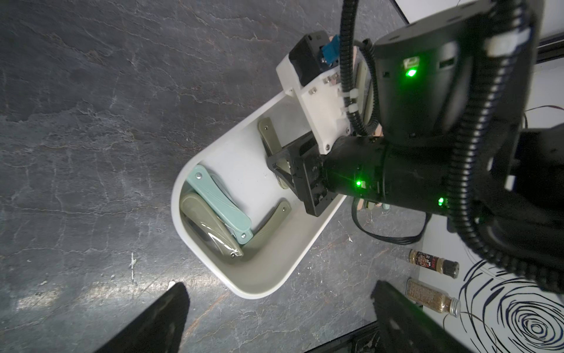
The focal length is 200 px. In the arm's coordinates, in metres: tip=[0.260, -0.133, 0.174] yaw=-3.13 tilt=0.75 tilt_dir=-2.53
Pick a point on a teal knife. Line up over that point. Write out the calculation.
Teal knife: at (218, 205)
Spot straight below the gripper: (197, 220)
Gap right in the picture: about 0.023 m
Gap up in the picture: about 0.013 m
Picture right, in the arm's axes = (cos(yaw), sin(yaw)) = (cos(-3.13), sin(-3.13)) = (-1.000, -0.012)
Picture up, in the arm's axes = (-sin(yaw), cos(yaw)) = (0.012, -1.000)
Move = gap right * picture right + gap up * picture up = 0.023 * (-1.000, -0.012) + 0.013 * (0.012, -1.000) = (-0.023, -0.013) m
Target = tip + move = (0.260, -0.133) + (-0.023, -0.013) = (0.237, -0.146) m
Distance to move = sqrt((-0.023)^2 + (-0.013)^2) = 0.026 m
Lined up already (within 0.02 m)? 0.026 >= 0.02, so no
